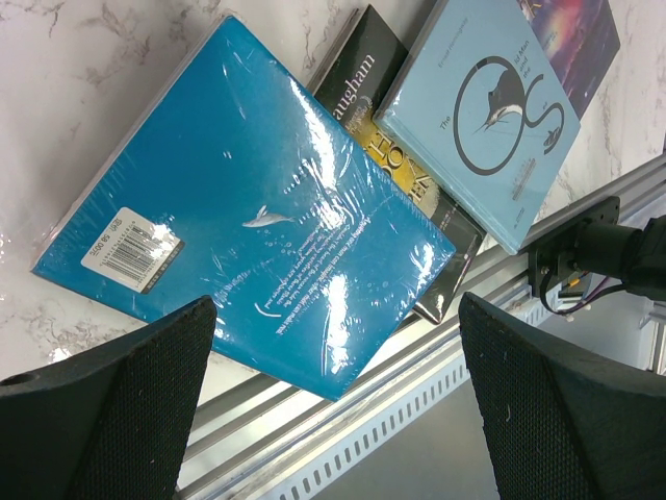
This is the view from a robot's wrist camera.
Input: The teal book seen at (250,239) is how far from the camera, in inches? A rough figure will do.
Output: It's roughly 9 in from the lens.
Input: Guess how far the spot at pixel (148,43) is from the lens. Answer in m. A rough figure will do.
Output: Approximately 0.21 m.
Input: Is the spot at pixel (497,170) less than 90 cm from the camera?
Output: Yes
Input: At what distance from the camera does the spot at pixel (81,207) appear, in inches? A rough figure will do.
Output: 7 in or so.
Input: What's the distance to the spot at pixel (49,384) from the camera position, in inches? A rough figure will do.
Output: Maybe 3 in.
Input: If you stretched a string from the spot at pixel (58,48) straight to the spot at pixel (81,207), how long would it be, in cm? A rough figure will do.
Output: I get 8 cm.
